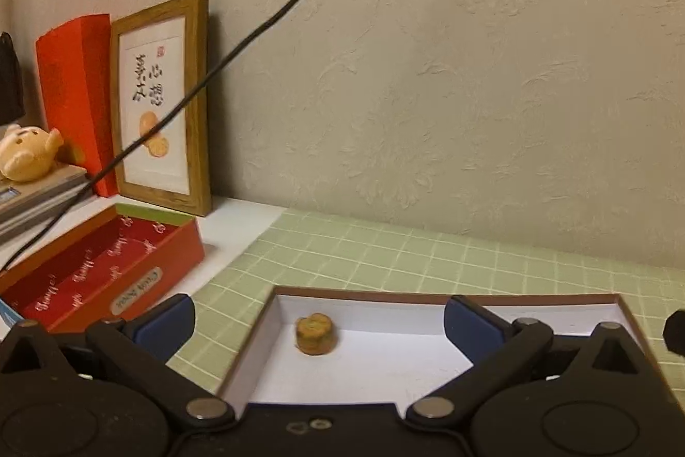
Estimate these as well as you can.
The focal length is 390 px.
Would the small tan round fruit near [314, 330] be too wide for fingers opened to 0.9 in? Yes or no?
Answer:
Yes
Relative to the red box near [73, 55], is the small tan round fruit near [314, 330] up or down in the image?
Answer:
Down
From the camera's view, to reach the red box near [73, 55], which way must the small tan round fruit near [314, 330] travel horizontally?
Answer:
Left
